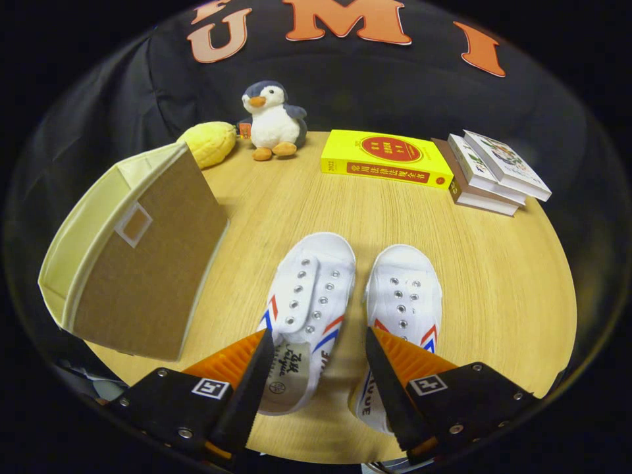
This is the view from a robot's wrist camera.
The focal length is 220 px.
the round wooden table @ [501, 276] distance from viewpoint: 23.4 centimetres
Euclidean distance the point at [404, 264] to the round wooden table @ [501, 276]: 19.0 centimetres
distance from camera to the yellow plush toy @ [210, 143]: 40.9 centimetres
